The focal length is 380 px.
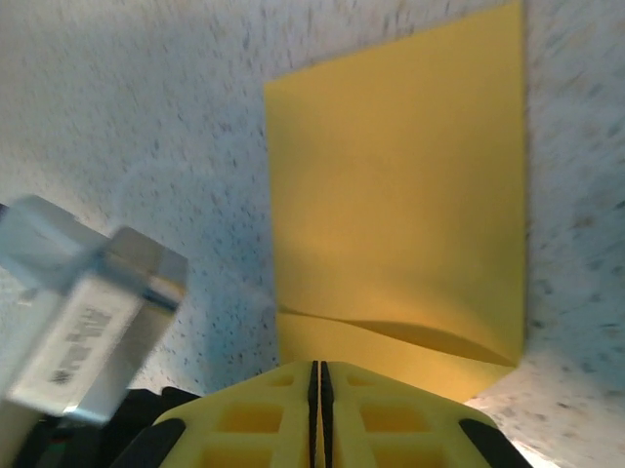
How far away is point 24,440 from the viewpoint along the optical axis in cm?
11.7

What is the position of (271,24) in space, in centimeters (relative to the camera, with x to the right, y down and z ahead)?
(-1.8, -9.1, 16.3)

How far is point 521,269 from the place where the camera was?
10.6cm

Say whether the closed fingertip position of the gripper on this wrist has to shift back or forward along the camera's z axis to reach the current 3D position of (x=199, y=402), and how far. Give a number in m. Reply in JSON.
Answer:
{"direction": "back", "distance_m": 0.025}

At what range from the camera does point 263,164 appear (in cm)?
16.8

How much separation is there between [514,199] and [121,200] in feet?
0.766

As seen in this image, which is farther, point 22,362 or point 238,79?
point 238,79

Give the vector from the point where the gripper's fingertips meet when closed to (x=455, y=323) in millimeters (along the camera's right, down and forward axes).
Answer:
(42, -8, 25)

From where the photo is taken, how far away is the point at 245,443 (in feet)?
0.185

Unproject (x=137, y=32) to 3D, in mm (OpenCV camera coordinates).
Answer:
(-109, -127, 233)

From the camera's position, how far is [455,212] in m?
0.117

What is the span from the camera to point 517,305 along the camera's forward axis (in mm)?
107

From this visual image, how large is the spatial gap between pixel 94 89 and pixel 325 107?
0.215 meters

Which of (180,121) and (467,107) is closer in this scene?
(467,107)

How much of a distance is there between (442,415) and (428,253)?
0.067 m

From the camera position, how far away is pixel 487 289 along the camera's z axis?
4.40 inches

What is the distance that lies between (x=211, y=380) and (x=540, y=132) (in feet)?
0.588

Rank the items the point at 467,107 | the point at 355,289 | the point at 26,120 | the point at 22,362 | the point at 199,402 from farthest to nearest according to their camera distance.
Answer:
the point at 26,120 > the point at 355,289 > the point at 467,107 > the point at 22,362 > the point at 199,402

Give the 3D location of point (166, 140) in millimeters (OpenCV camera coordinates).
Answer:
(-83, -55, 216)

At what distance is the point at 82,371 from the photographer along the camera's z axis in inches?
3.73

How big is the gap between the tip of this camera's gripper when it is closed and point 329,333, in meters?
0.055

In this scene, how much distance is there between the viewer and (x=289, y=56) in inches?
6.18

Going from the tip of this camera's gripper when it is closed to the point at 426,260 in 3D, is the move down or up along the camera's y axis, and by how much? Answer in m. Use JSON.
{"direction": "up", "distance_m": 0.027}

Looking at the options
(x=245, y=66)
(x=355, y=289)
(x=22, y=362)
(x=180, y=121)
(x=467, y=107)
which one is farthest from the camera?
(x=180, y=121)

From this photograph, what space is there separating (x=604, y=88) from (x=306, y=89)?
98mm

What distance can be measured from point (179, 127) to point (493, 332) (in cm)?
18.2
